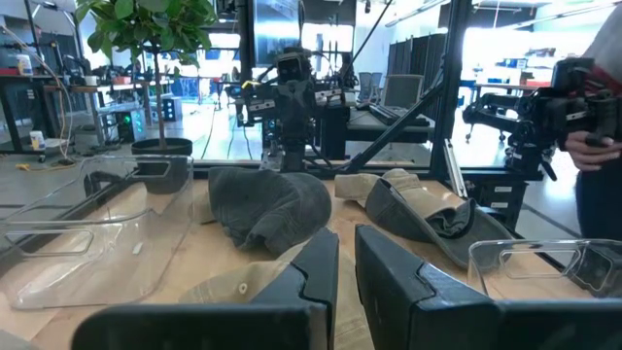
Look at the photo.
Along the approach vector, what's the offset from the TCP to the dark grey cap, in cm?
Around 31.4 cm
